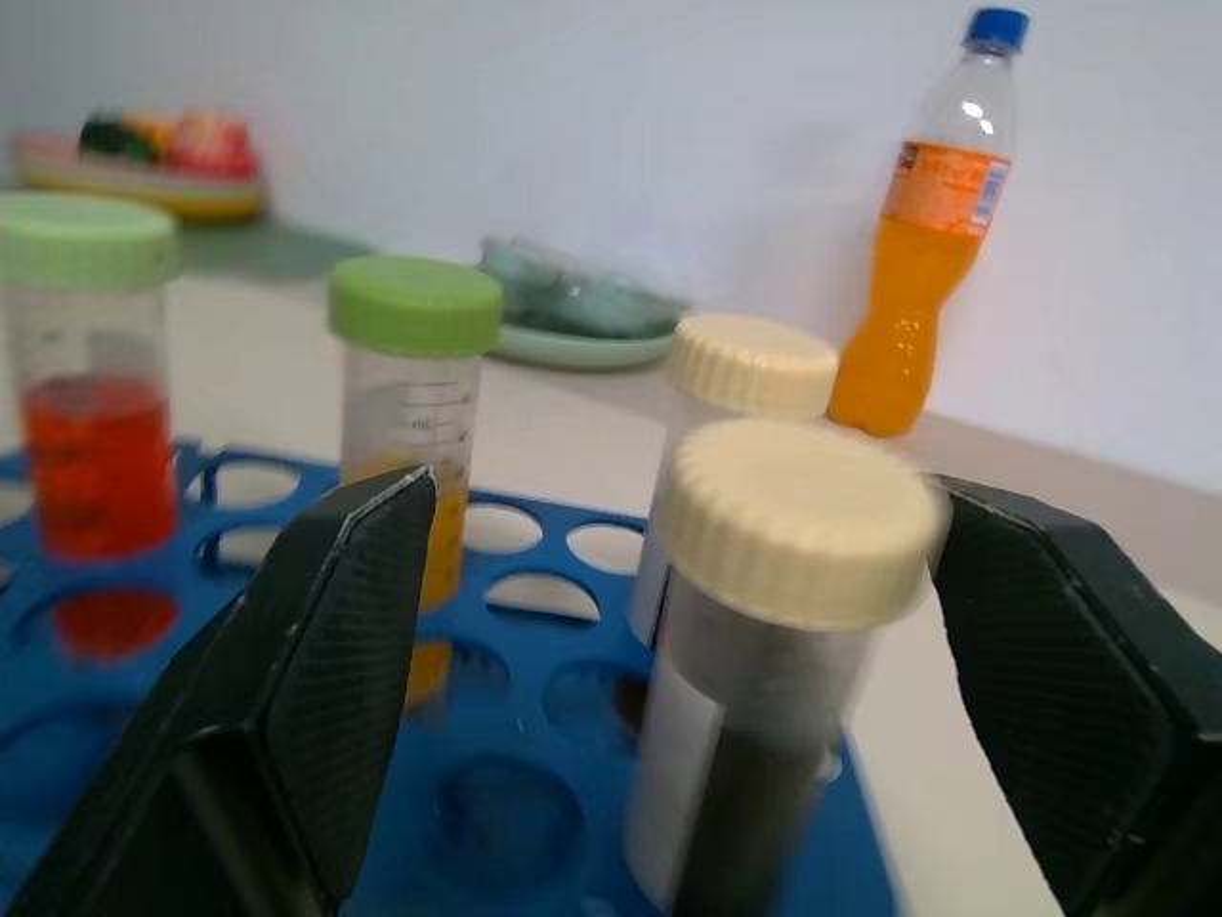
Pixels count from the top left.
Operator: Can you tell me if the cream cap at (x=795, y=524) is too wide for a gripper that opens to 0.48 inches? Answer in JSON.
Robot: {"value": true}
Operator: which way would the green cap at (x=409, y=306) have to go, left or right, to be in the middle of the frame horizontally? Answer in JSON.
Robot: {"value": "right"}
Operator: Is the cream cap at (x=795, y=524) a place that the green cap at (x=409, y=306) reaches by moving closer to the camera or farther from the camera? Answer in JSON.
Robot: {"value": "closer"}
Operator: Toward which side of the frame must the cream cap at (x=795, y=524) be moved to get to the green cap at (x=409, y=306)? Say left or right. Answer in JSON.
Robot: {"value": "left"}
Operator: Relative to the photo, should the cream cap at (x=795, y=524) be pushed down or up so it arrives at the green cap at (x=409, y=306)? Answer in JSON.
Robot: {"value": "up"}
